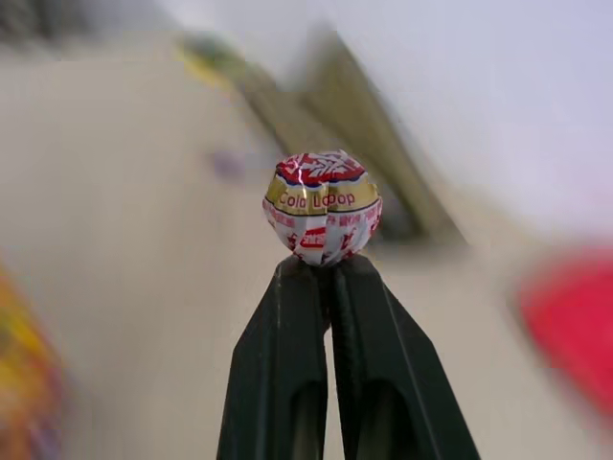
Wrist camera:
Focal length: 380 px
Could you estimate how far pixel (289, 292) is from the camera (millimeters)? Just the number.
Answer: 73
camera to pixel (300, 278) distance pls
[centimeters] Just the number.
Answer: 7.7
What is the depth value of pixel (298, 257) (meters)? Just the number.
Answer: 0.088
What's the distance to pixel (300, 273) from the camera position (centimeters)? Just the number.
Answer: 7.9
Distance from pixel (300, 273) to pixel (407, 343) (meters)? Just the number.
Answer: 0.026
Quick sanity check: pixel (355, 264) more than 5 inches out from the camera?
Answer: Nope.
